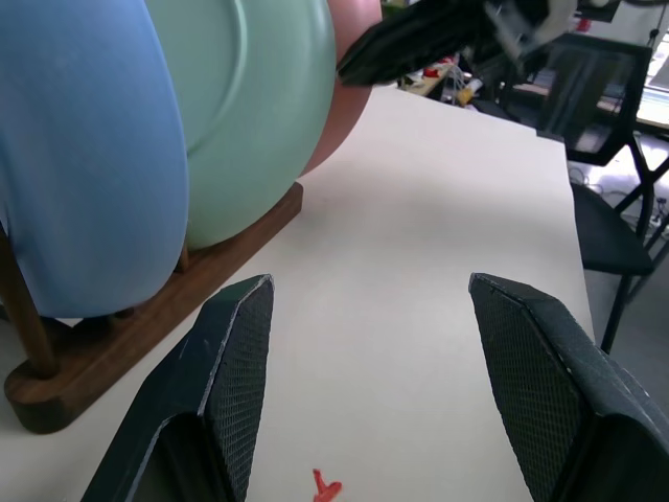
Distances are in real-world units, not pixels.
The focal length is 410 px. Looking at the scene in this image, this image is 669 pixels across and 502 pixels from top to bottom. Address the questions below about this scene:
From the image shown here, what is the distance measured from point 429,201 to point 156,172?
0.944ft

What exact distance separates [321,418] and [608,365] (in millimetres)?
139

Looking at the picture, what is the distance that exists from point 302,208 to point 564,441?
0.904 ft

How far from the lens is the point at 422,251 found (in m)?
0.301

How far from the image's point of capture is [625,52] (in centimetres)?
110.0

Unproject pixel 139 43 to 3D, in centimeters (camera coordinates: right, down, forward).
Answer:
(-4.7, -5.1, 9.9)

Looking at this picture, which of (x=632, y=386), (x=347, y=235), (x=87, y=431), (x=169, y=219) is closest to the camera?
(x=632, y=386)

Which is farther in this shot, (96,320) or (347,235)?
(347,235)

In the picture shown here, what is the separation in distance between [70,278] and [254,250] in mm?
136

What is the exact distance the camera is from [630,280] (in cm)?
92.4

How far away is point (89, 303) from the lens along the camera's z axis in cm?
15.1

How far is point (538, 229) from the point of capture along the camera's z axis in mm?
358

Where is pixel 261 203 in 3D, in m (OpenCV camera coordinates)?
(-0.039, -0.028, 0.225)

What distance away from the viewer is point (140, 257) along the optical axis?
0.439ft

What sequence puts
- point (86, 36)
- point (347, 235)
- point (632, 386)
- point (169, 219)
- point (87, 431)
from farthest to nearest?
point (347, 235)
point (87, 431)
point (169, 219)
point (86, 36)
point (632, 386)

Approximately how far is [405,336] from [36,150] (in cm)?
18.5

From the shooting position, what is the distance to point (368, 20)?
23.2cm

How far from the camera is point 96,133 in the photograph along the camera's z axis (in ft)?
0.342

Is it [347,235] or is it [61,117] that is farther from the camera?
[347,235]

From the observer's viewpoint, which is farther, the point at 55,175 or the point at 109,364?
the point at 109,364

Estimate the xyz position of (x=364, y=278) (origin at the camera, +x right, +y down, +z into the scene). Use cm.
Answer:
(1.9, 1.5, 26.6)

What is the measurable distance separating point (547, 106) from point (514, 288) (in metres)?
1.424

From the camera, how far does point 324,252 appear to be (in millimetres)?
282
